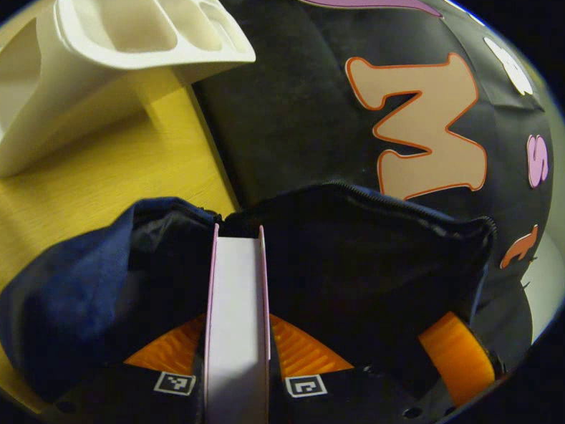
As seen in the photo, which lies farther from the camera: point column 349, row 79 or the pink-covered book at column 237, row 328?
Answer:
Point column 349, row 79.
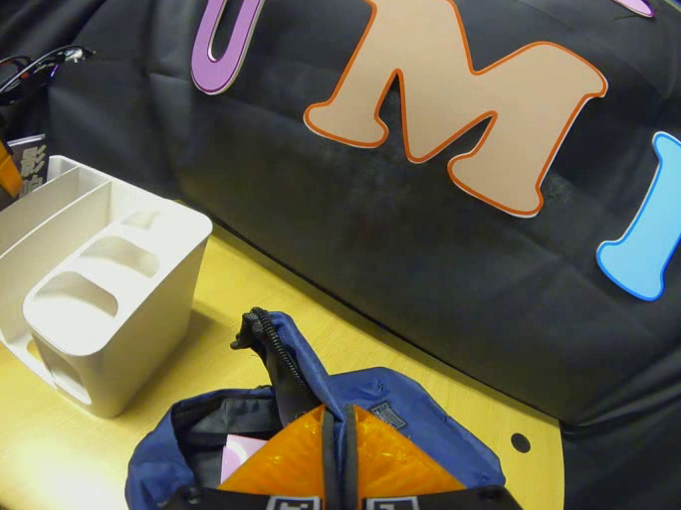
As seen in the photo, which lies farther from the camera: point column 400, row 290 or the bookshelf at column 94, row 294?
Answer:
Point column 400, row 290.
